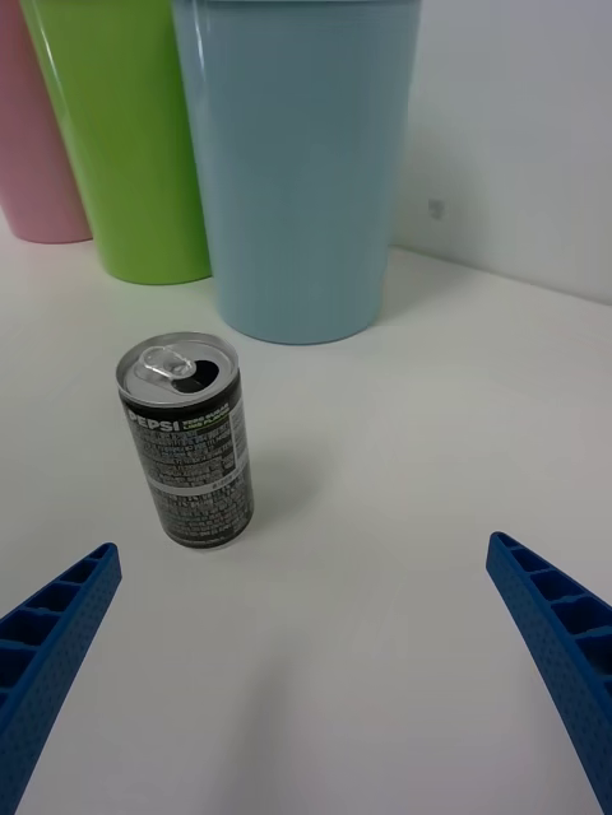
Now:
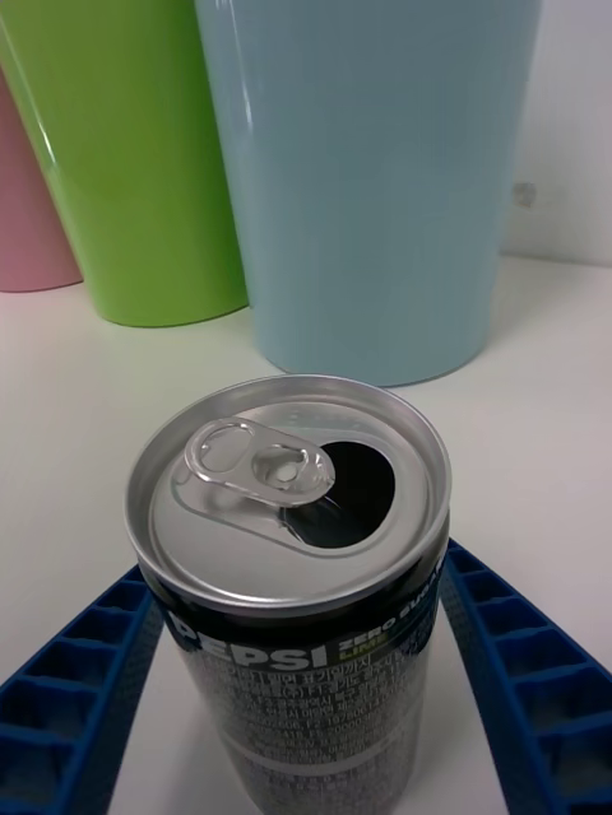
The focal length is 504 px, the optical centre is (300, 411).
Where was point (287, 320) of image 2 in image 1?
[234, 291]
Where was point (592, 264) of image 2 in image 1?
[480, 267]
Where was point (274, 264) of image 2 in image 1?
[227, 253]
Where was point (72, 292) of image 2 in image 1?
[83, 247]
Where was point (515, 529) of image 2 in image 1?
[345, 433]
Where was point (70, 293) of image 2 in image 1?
[82, 248]
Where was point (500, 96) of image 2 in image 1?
[371, 164]
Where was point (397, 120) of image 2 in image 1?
[301, 176]
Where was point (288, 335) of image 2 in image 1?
[235, 301]
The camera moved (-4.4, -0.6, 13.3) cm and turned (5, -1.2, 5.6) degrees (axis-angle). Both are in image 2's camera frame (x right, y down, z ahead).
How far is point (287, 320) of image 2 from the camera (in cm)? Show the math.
Match in image 1: (234, 291)
Lens distortion: small
Corrected for the turn = (234, 291) rotated by (-5, 1.2, -5.6) degrees = (237, 343)
Parallax in x = 237 - 287 = -50 px
Pixels from centre = 237 - 300 = -63 px
Depth = (focal length * move right - pixels from centre * move ahead) / parallax = (504 * (-4.4) - (-63) * 13.3) / (-50) = (-2217.6 - (-837.9)) / (-50) = -1379.7 / (-50) = 27.6 cm
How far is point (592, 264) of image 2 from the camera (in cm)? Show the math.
Match in image 1: (480, 267)
Lens distortion: small
Corrected for the turn = (480, 267) rotated by (-5, 1.2, -5.6) degrees = (475, 296)
Parallax in x = 475 - 592 = -117 px
Pixels from centre = 475 - 300 = 175 px
Depth = (focal length * move right - pixels from centre * move ahead) / parallax = (504 * (-4.4) - 175 * 13.3) / (-117) = (-2217.6 - 2327.5) / (-117) = -4545.1 / (-117) = 38.8 cm
